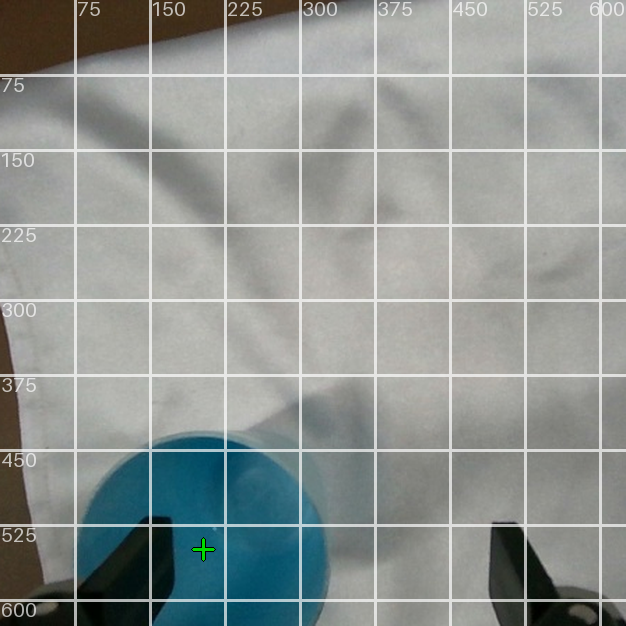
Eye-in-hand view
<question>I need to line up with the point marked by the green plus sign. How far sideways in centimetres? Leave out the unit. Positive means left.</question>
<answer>5.8</answer>
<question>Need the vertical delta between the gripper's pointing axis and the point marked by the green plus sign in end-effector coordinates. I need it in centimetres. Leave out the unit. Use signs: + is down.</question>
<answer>3.0</answer>
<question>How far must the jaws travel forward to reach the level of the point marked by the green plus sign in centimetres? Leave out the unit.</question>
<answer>5.9</answer>
